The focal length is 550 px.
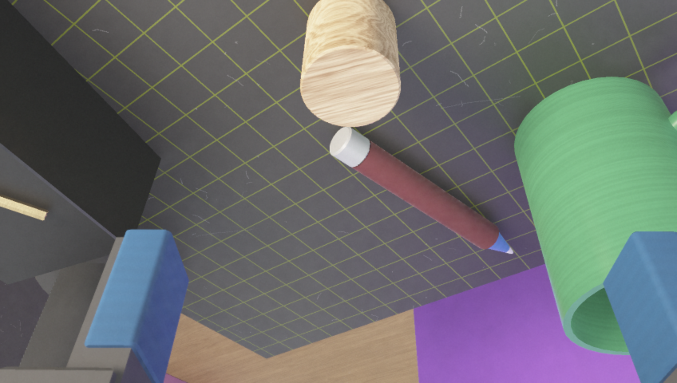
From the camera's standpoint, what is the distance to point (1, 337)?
21.88 inches

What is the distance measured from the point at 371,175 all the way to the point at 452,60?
70 millimetres

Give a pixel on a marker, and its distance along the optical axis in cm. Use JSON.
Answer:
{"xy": [415, 189], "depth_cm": 29.1}

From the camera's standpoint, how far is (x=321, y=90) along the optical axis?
0.210 m

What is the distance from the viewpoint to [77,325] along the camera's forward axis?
312 mm

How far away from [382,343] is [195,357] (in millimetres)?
651

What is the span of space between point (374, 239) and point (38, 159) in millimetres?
198

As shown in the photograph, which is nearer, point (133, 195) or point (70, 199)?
point (70, 199)

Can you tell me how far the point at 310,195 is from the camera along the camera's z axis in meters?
0.320

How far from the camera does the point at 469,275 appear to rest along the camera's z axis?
0.378m

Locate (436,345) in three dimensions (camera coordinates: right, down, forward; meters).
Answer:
(0.130, 0.206, 0.728)

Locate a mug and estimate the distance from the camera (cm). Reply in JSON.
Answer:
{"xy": [596, 191], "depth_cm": 21.7}

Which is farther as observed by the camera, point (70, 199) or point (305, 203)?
point (305, 203)

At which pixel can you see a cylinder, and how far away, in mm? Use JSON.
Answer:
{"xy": [350, 62], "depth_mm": 200}

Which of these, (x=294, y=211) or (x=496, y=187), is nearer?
(x=496, y=187)

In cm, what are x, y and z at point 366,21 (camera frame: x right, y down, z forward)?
(1.1, -6.5, 20.8)

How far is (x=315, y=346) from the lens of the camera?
1818 mm

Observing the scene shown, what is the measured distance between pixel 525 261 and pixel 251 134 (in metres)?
0.203

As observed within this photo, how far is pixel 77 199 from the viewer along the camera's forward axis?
0.237 m

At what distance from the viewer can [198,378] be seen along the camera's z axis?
6.672 feet
